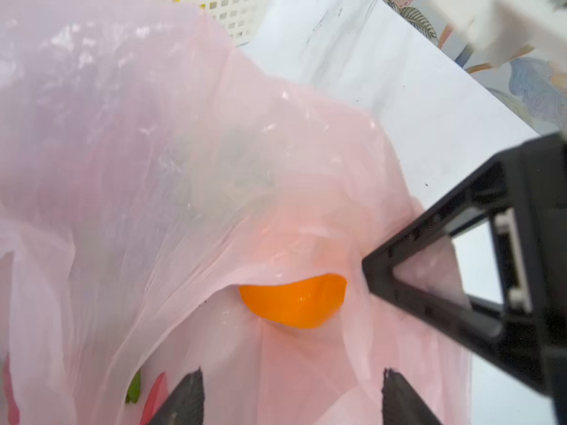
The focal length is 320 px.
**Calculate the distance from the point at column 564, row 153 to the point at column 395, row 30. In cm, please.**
38.2cm

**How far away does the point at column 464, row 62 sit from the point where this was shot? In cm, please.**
44.6cm

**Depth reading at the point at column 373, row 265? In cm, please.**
13.8cm

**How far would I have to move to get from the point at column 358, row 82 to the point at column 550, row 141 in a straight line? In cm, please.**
28.9cm

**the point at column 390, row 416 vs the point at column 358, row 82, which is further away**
the point at column 358, row 82

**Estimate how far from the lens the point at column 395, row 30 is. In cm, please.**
39.3cm

